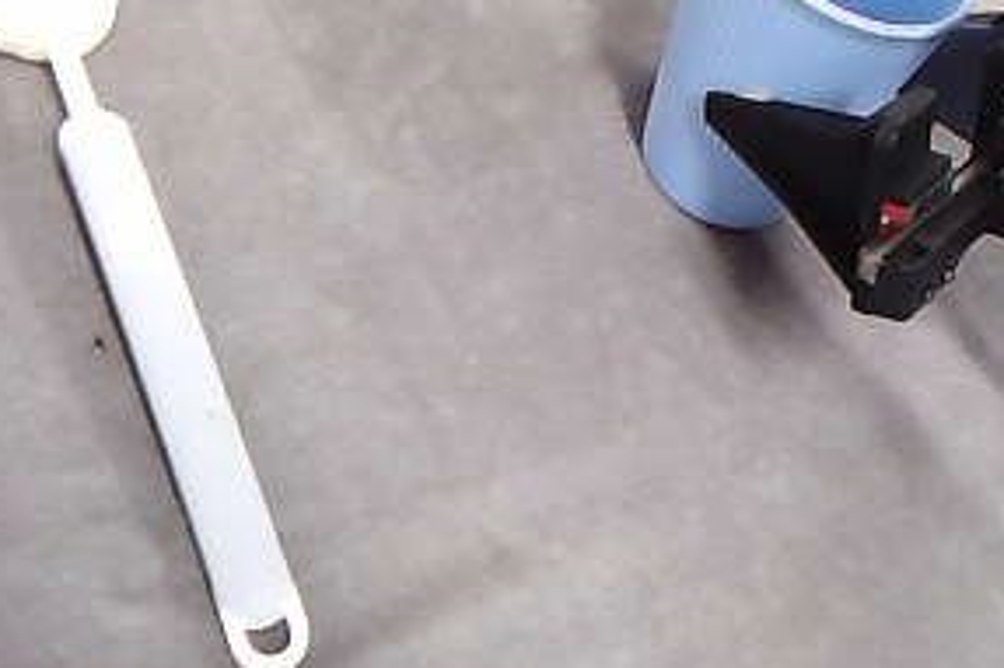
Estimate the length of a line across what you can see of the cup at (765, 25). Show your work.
Real span ≈ 7.5 cm
Opposite edges: (675, 0), (918, 68)
Span in pixels = √((918 - 675)² + (68 - 0)²) = 252 px
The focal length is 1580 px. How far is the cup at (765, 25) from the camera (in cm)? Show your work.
Distance = focal length × real span / span in pixels = 1580 × 7.5 / 252 = 47.0 cm
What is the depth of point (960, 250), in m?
0.426
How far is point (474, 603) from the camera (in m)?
0.426
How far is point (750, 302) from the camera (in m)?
0.517
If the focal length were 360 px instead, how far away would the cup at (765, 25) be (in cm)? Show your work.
Distance = focal length × real span / span in pixels = 360 × 7.5 / 252 = 10.7 cm
